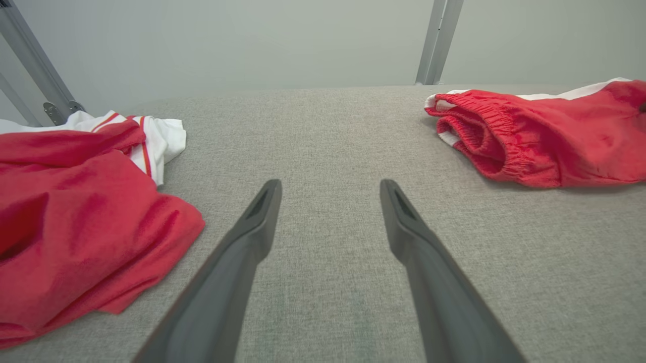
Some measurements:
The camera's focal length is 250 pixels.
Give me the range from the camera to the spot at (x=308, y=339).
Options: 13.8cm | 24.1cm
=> 13.8cm
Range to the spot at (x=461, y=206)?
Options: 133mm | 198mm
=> 198mm
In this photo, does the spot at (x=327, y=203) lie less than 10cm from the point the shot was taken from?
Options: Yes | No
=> No
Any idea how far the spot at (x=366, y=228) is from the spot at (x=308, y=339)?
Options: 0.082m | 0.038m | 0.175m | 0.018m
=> 0.082m
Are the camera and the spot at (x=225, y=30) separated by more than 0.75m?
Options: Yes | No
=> No
